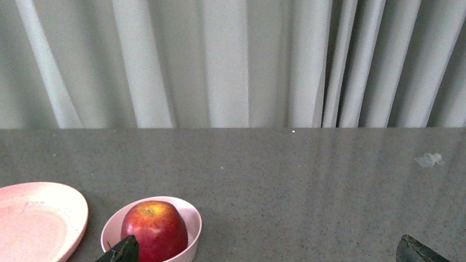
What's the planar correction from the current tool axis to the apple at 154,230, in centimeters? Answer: The sideways and vertical offset from the gripper's axis to the apple at 154,230 is 10.6 centimeters left and 15.7 centimeters down.
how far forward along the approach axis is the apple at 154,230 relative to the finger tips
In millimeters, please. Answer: The along-axis distance from the fingertips to the apple at 154,230 works out to 192 millimeters.
